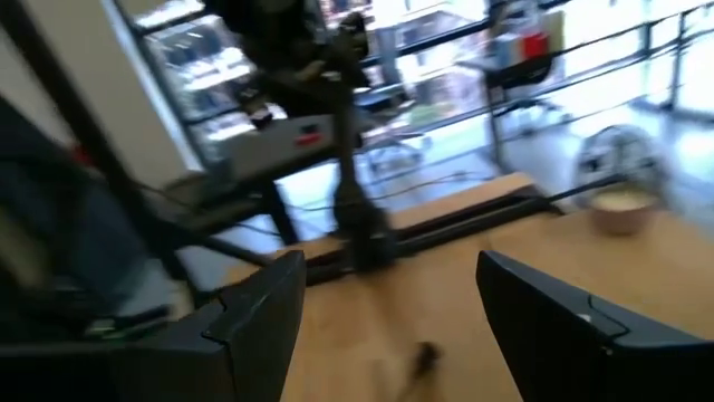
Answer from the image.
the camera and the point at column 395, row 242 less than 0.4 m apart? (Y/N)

N.

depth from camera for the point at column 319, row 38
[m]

The point at column 319, row 38 sits about 0.40 m away.

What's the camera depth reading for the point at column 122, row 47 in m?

The camera is 3.14 m from the point at column 122, row 47.

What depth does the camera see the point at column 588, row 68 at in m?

That's 3.48 m.

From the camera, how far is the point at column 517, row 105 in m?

I'd estimate 3.51 m.

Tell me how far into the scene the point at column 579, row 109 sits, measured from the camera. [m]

I'd say 3.27 m.

